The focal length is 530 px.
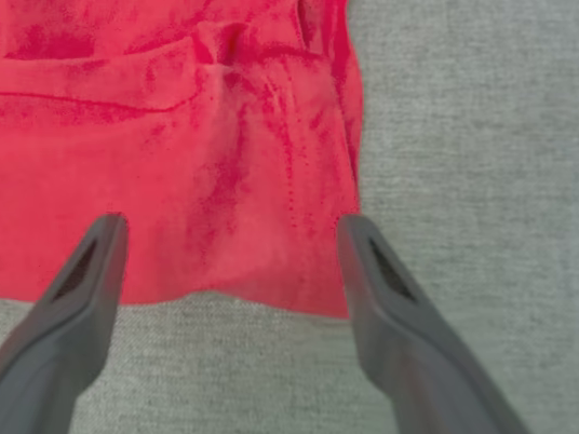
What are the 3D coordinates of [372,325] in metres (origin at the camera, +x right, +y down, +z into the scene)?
(0.013, 0.017, 0.087)

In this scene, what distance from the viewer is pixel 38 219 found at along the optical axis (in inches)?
5.48

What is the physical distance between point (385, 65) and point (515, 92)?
1.46 inches

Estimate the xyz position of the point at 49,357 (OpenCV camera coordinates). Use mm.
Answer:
(-34, 20, 72)

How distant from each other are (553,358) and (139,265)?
112 mm

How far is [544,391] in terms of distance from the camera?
14.9cm

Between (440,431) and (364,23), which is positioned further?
(364,23)

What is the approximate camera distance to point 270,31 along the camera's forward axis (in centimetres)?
14.9

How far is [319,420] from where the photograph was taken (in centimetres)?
14.8

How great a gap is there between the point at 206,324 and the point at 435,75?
97mm

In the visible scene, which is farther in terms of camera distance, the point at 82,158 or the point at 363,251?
the point at 82,158

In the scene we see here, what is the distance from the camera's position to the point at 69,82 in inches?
5.72

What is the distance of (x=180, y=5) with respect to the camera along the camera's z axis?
6.08 inches

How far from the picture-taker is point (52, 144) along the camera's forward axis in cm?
14.2

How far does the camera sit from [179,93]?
0.145 meters

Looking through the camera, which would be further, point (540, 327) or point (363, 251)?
point (540, 327)

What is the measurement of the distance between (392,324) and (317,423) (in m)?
0.077

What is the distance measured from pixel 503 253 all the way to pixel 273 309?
64mm

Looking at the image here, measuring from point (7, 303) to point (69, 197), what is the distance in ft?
0.131

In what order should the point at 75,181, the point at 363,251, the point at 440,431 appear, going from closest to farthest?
the point at 440,431, the point at 363,251, the point at 75,181

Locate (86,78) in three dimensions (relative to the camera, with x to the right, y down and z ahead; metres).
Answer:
(-0.058, -0.040, 0.146)

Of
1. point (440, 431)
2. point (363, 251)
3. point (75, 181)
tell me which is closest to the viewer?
point (440, 431)

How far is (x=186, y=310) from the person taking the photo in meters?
0.149
